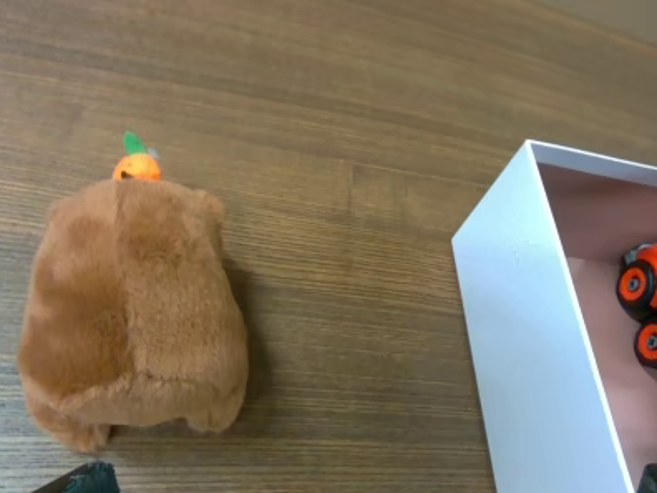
Find the true width of the brown plush toy at (133, 359).
(1) 12.8 inches
(2) 5.9 inches
(3) 1.2 inches
(4) 2.7 inches
(4) 2.7 inches
The box at (589, 415) and the brown plush toy at (133, 359): which one is nearer to the camera?
(1) the box
(2) the brown plush toy
(2) the brown plush toy
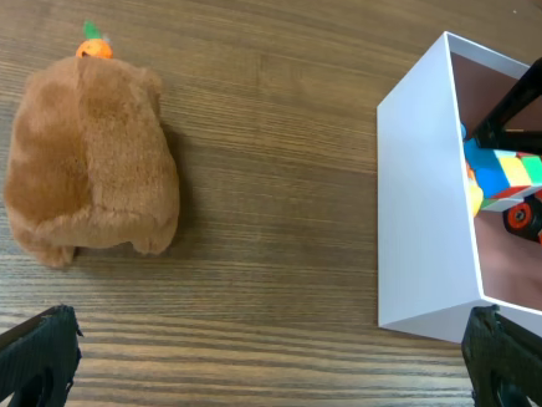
The brown plush toy at (91, 187) and the box at (455, 265): which one is nearer to the camera?
(1) the brown plush toy
(2) the box
(1) the brown plush toy
